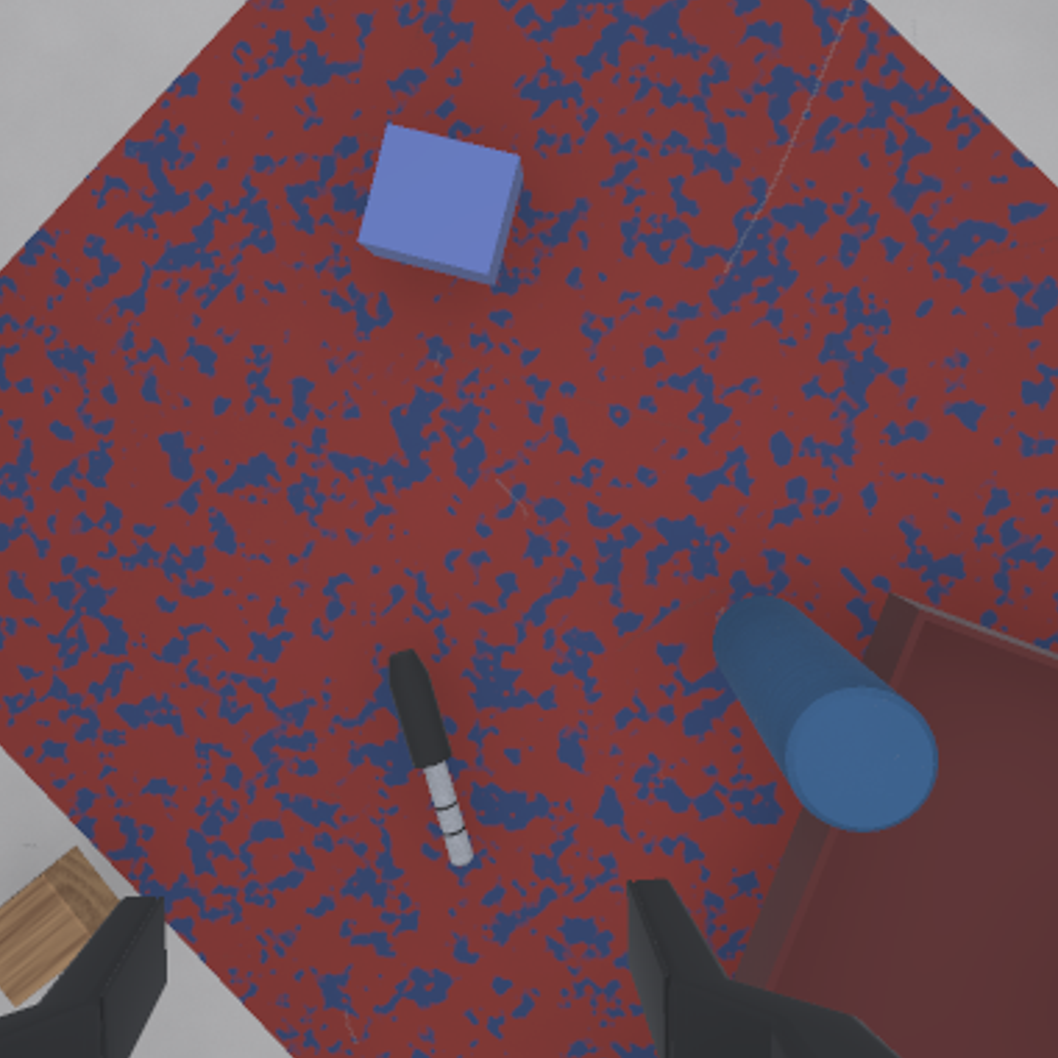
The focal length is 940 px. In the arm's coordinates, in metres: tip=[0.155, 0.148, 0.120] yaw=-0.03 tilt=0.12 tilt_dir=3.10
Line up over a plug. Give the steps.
Plug: at (427, 744)
Where the gripper would land: (471, 706)
Gap right in the image: about -0.011 m
Gap up in the image: about -0.007 m
Image right, in the arm's axes = (cos(yaw), sin(yaw)) = (cos(-0.03), sin(-0.03)) = (1.000, -0.030)
Image up, in the arm's axes = (-sin(yaw), cos(yaw)) = (0.030, 1.000)
Move = gap right * image right + gap up * image up = -0.011 * (1.000, -0.030) + (-0.007) * (0.030, 1.000) = (-0.011, -0.007) m
Goal = tip + move = (0.155, 0.148) + (-0.011, -0.007) = (0.144, 0.141) m
Length of the move = sqrt((-0.011)^2 + (-0.007)^2) = 0.013 m
Lined up before moving (within 0.02 m)? 0.013 < 0.02, so yes
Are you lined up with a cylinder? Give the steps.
Cylinder: at (825, 716)
Where the gripper would land: (471, 706)
Gap right in the image: about 0.074 m
Gap up in the image: about 0.027 m
Image right, in the arm's axes = (cos(yaw), sin(yaw)) = (cos(-0.03), sin(-0.03)) = (1.000, -0.030)
Image up, in the arm's axes = (-sin(yaw), cos(yaw)) = (0.030, 1.000)
Move = gap right * image right + gap up * image up = 0.074 * (1.000, -0.030) + 0.027 * (0.030, 1.000) = (0.075, 0.025) m
Goal = tip + move = (0.155, 0.148) + (0.075, 0.025) = (0.230, 0.173) m
Length of the move = sqrt(0.075^2 + 0.025^2) = 0.079 m
Lined up (within 0.02 m)? 0.079 >= 0.02, so no
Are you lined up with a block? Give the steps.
Block: at (43, 925)
Where the gripper would land: (471, 706)
Gap right in the image: about -0.119 m
Gap up in the image: about -0.058 m
Image right, in the arm's axes = (cos(yaw), sin(yaw)) = (cos(-0.03), sin(-0.03)) = (1.000, -0.030)
Image up, in the arm's axes = (-sin(yaw), cos(yaw)) = (0.030, 1.000)
Move = gap right * image right + gap up * image up = -0.119 * (1.000, -0.030) + (-0.058) * (0.030, 1.000) = (-0.121, -0.054) m
Goal = tip + move = (0.155, 0.148) + (-0.121, -0.054) = (0.034, 0.094) m
Length of the move = sqrt((-0.121)^2 + (-0.054)^2) = 0.133 m
Lined up (within 0.02 m)? 0.133 >= 0.02, so no
